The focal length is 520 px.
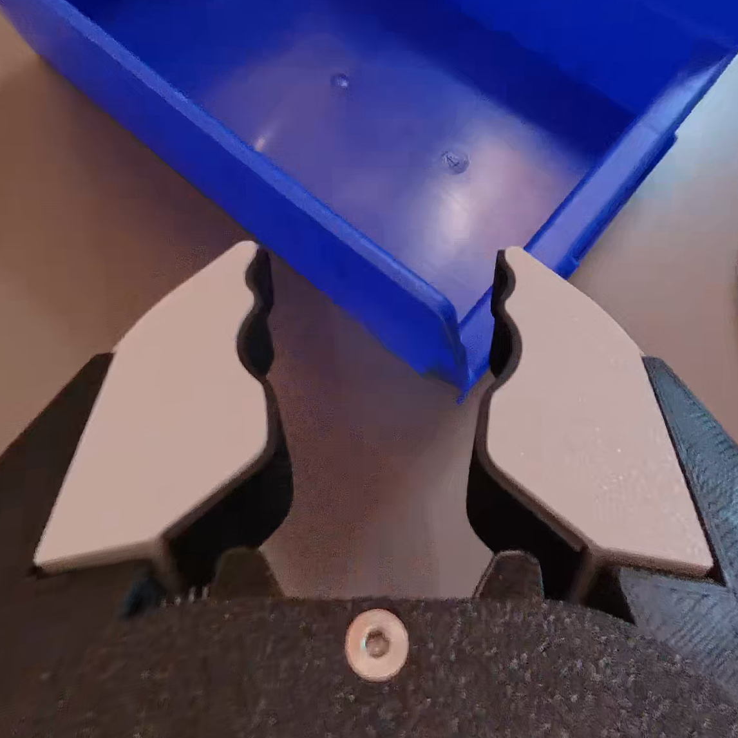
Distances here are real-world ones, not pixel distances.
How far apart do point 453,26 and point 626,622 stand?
30.4 cm

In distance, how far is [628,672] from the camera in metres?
0.052

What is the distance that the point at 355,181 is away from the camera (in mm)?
238

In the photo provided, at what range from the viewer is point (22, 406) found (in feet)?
0.692

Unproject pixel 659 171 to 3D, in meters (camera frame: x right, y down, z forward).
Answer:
(0.147, -0.101, 0.243)

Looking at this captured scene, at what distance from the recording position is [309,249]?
163 mm

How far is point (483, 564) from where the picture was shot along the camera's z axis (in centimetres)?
19.8

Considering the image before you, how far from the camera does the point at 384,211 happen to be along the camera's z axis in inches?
9.21

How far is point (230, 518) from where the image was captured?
0.071 metres

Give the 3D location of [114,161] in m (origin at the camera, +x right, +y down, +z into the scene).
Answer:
(-0.121, -0.101, 0.241)

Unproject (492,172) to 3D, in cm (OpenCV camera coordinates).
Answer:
(6.2, -9.8, 24.0)

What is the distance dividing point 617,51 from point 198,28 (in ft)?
0.730

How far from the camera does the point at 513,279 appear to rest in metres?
0.108

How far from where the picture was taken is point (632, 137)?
18.1 centimetres
